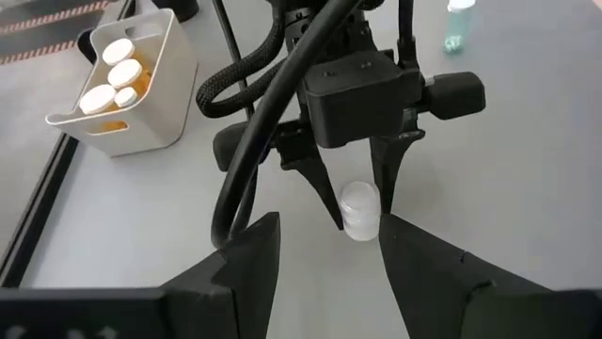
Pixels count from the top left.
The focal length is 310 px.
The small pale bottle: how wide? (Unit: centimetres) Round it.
3 cm.
